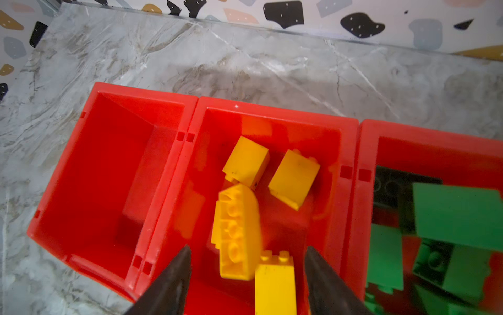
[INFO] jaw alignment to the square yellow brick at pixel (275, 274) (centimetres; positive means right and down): (2, 5)
